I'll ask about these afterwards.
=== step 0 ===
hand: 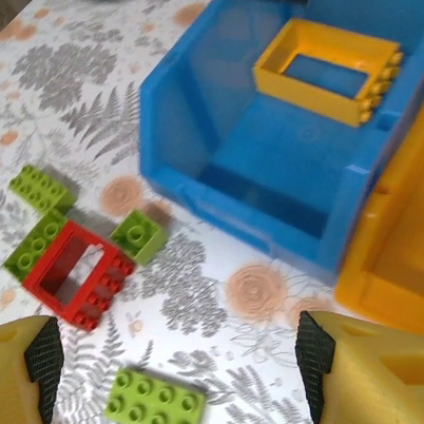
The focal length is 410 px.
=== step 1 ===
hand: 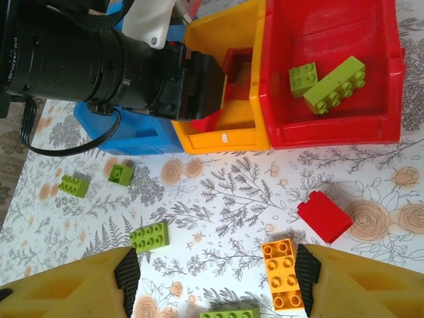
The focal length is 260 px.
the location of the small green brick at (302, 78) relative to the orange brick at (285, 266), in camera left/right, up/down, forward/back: 0.035 meters right, 0.201 meters up and 0.051 meters forward
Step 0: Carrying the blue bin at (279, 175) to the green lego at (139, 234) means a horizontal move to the left in the frame.
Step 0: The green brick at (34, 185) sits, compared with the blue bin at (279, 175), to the left in the photo.
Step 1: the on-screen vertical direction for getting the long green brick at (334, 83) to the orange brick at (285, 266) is down
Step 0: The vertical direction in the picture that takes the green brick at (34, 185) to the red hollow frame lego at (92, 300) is down.
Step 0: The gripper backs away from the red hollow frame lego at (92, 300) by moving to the right.
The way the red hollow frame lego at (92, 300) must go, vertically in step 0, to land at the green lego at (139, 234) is up.
